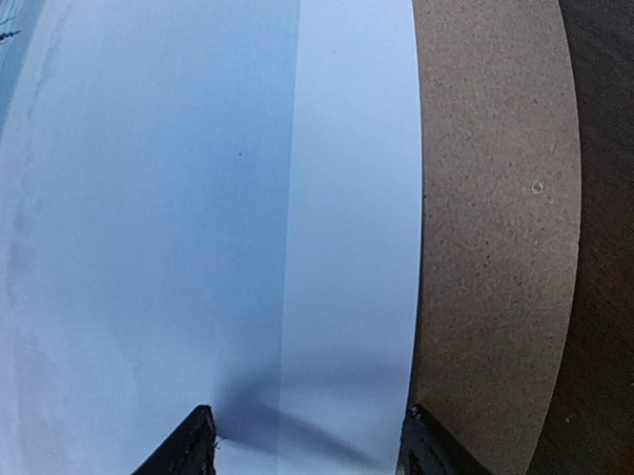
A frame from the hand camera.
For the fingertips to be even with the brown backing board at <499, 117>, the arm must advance 0.031 metres.
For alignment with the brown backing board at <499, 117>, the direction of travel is right.
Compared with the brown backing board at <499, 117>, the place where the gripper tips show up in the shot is lower.
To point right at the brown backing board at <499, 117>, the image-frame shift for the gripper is up.
